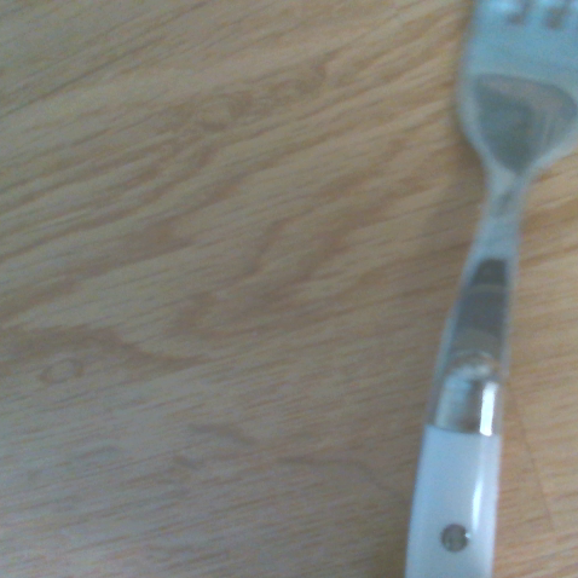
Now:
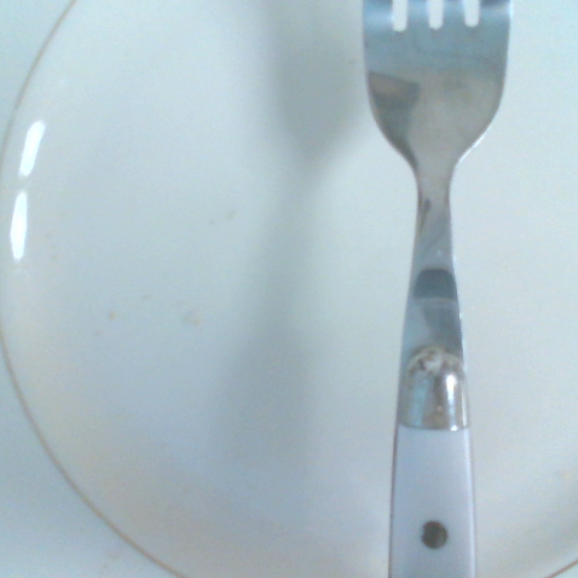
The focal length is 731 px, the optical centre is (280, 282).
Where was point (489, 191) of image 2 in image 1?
out of view
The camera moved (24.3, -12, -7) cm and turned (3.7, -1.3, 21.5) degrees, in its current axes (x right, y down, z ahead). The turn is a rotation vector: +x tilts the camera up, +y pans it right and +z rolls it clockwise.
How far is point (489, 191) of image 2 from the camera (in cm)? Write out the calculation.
In image 1: out of view, so can't triangulate
Depth ≈ 18.0 cm
